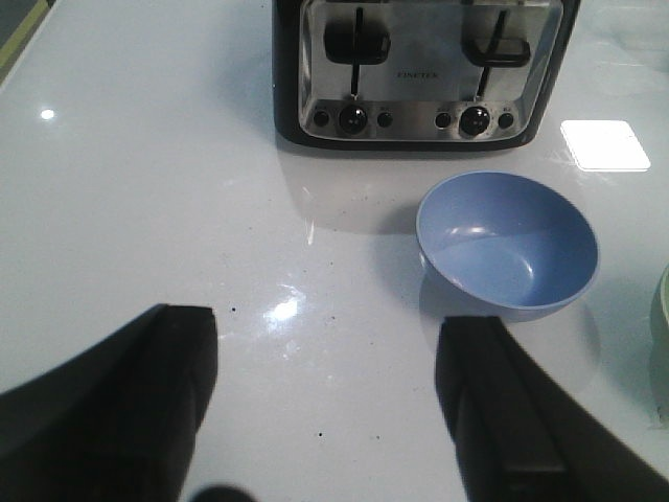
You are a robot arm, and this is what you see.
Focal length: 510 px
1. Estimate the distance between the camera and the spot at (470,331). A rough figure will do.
about 4in
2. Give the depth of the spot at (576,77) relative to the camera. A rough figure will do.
about 24in
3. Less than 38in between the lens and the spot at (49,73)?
yep
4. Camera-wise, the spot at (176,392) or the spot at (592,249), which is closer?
the spot at (176,392)
